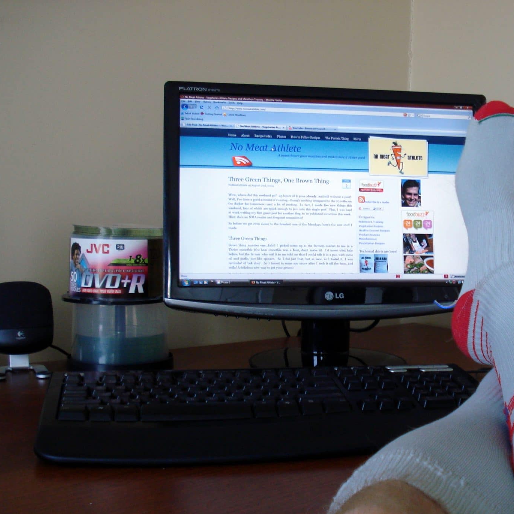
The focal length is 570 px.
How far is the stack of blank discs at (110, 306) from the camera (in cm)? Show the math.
Opposite edges: (116, 226), (116, 367)
Real span ≈ 20.1 cm
Span in the image = 367 − 226 = 141 px
Distance = focal length × real span / span in the image = 570 × 20.1 / 141 = 81.3 cm
